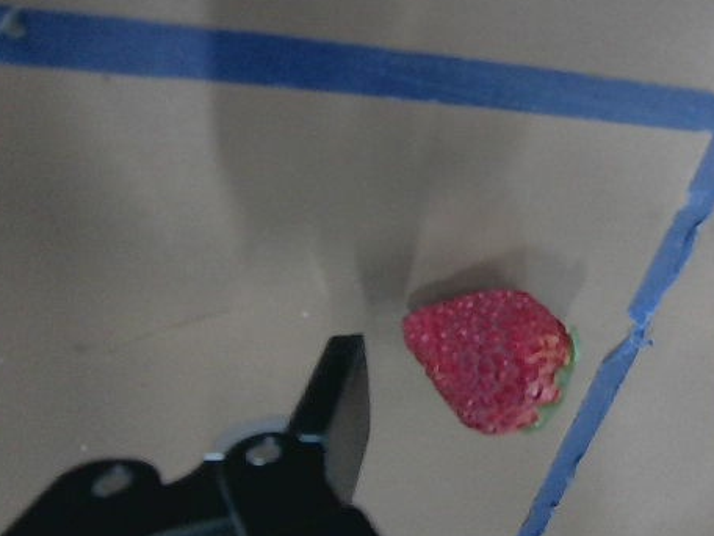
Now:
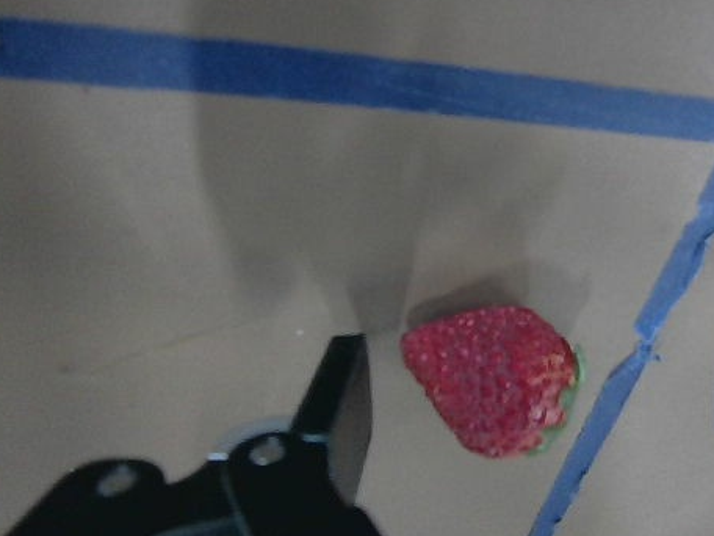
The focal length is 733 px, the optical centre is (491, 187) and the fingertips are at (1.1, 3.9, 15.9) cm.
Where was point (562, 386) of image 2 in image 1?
[558, 365]
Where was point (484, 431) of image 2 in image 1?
[482, 408]
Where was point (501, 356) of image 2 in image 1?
[499, 336]
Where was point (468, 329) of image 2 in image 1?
[468, 311]
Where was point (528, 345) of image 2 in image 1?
[525, 325]
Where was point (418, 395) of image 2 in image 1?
[419, 374]
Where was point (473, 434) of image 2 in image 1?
[472, 411]
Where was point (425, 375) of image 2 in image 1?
[425, 355]
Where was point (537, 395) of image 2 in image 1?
[533, 373]
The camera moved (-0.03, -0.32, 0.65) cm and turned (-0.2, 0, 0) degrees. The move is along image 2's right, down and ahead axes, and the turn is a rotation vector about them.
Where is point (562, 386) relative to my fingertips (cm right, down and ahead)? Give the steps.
In image 1: (558, 365)
Lens distortion: small
Corrected for the turn = (558, 365) rotated by (0.2, 0, 0) degrees = (558, 362)
Parallax in y = 362 - 386 = -24 px
Pixels from centre = 362 - 187 = 175 px
Depth = (focal length * move down - pixels from centre * move ahead) / parallax = (733 * (-0.32) - 175 * 0.65) / (-24) = (-234.56 - 113.75) / (-24) = -348.31 / (-24) = 14.5 cm
Right of the camera = (x - centre x) * depth / focal length = (562 - 491) * 14.5 / 733 = 1.4 cm
Down from the camera = (y - centre y) * depth / focal length = (386 - 187) * 14.5 / 733 = 3.9 cm
From the fingertips = (right, down, depth) - fingertips = (1.4, 3.9, 14.5) - (1.1, 3.9, 15.9) = (0.3, 0.0, -1.4) cm
Would the fingertips close on that exact spot? yes
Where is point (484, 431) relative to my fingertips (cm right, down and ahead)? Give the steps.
In image 1: (482, 408)
Lens distortion: small
Corrected for the turn = (482, 408) rotated by (0.2, 0, 0) degrees = (482, 405)
Parallax in y = 405 - 431 = -26 px
Pixels from centre = 405 - 187 = 218 px
Depth = (focal length * move down - pixels from centre * move ahead) / parallax = (733 * (-0.32) - 218 * 0.65) / (-26) = (-234.56 - 141.7) / (-26) = -376.26 / (-26) = 14.5 cm
Right of the camera = (x - centre x) * depth / focal length = (484 - 491) * 14.5 / 733 = -0.1 cm
Down from the camera = (y - centre y) * depth / focal length = (431 - 187) * 14.5 / 733 = 4.8 cm
From the fingertips = (right, down, depth) - fingertips = (-0.1, 4.8, 14.5) - (1.1, 3.9, 15.9) = (-1.2, 0.9, -1.4) cm
Would the fingertips close on that exact spot? yes
